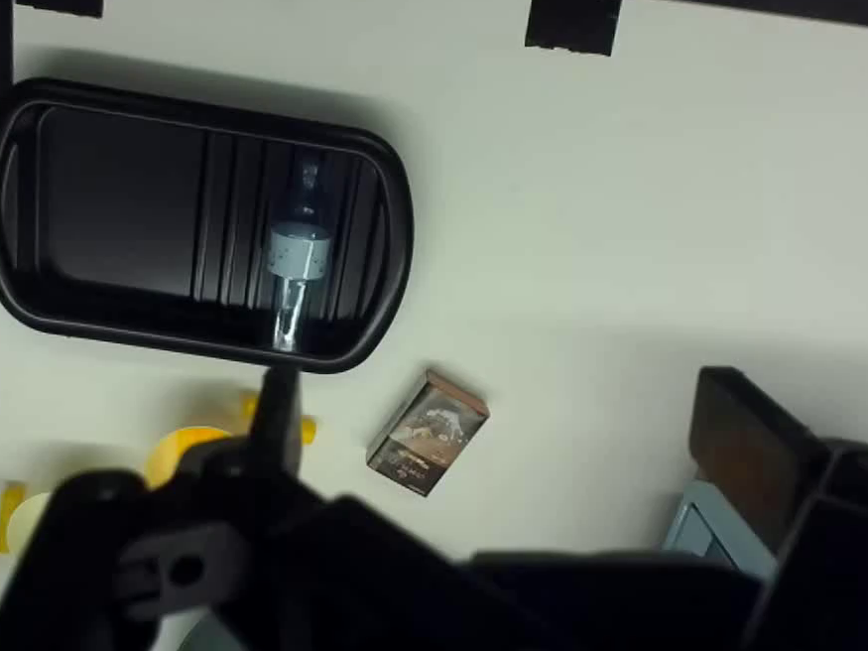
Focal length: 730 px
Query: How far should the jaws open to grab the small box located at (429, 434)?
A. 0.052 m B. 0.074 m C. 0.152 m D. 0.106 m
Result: A
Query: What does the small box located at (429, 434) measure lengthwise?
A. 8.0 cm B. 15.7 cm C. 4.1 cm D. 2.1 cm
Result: A
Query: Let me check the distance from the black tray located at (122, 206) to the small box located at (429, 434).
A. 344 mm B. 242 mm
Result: B
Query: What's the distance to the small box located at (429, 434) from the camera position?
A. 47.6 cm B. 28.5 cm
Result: A
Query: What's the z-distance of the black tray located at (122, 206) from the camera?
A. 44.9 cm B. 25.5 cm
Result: A
